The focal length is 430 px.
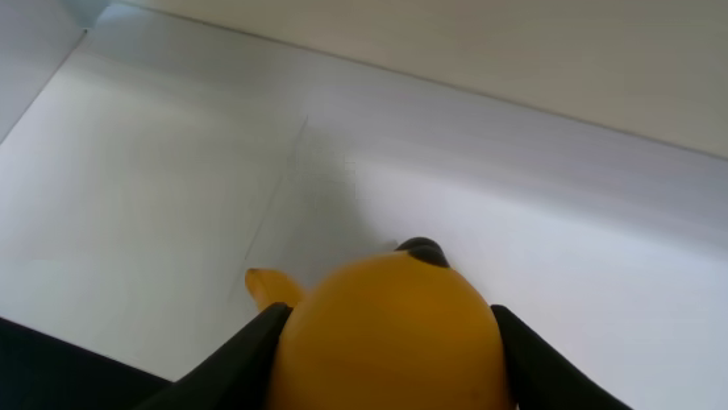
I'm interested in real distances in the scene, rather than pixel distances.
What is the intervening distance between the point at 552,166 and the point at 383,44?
0.112 m

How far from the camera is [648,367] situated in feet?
0.615

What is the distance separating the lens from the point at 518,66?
21.6 cm

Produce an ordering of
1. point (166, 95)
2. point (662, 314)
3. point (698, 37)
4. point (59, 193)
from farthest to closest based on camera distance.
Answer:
1. point (166, 95)
2. point (59, 193)
3. point (662, 314)
4. point (698, 37)

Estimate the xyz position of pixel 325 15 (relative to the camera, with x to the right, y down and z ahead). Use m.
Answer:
(-0.020, -0.102, 0.228)

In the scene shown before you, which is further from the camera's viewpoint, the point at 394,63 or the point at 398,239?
the point at 394,63

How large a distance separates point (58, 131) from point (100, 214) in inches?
2.40

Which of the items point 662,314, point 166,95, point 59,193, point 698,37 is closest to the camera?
point 698,37

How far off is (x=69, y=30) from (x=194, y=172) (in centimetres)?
12.6

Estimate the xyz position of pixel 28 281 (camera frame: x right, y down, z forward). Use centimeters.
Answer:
(-16.2, 3.7, 20.4)

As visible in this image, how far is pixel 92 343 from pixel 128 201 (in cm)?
7.0

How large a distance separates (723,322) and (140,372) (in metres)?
0.266

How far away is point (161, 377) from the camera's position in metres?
0.188

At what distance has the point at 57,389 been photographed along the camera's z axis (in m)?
0.188

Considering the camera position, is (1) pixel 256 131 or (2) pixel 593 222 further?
(1) pixel 256 131

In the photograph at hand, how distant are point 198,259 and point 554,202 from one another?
0.181 meters

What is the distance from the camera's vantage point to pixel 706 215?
21.4 centimetres

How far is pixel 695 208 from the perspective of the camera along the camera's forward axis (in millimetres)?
215

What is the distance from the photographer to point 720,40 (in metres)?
0.172

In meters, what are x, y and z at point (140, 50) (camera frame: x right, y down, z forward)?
(-0.136, -0.094, 0.256)

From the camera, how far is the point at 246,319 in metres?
0.196

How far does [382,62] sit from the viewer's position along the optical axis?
24.6cm
